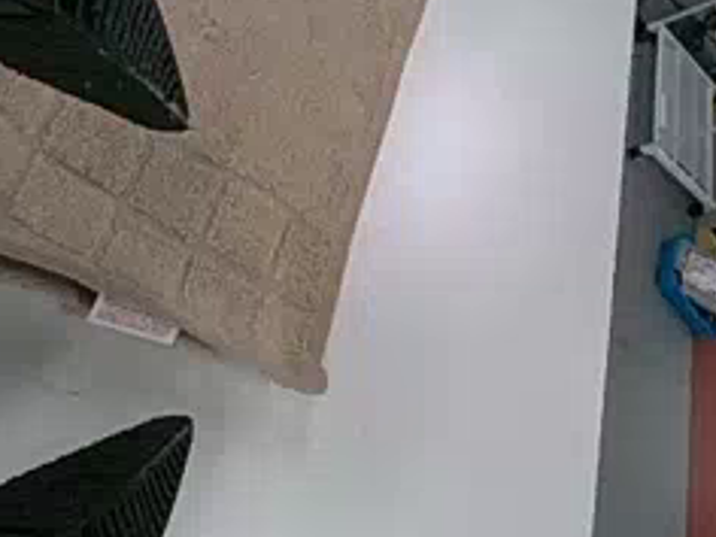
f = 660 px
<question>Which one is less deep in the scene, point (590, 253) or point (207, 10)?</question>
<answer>point (207, 10)</answer>
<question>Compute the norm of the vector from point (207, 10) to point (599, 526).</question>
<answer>about 164.1 cm</answer>
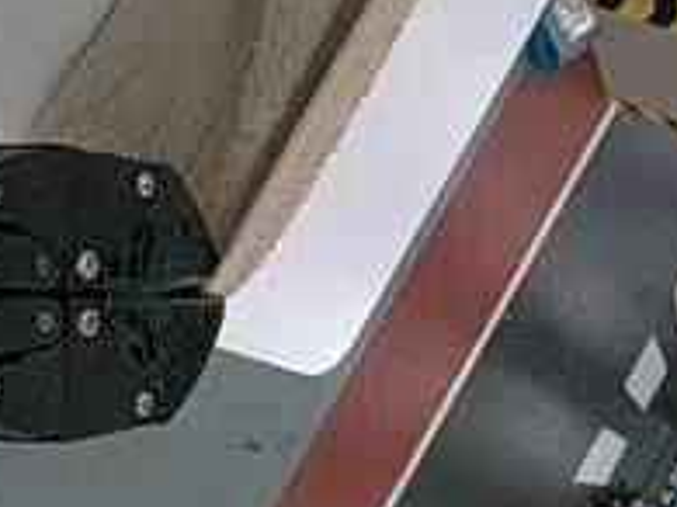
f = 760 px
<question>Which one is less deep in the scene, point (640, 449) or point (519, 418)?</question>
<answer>point (519, 418)</answer>
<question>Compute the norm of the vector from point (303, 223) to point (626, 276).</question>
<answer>about 460.9 cm</answer>
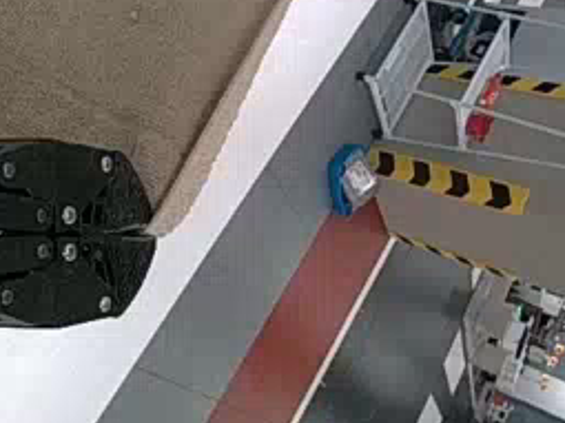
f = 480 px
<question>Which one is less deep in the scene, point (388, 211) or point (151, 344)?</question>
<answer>point (151, 344)</answer>
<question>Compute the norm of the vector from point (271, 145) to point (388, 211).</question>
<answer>about 235.2 cm</answer>
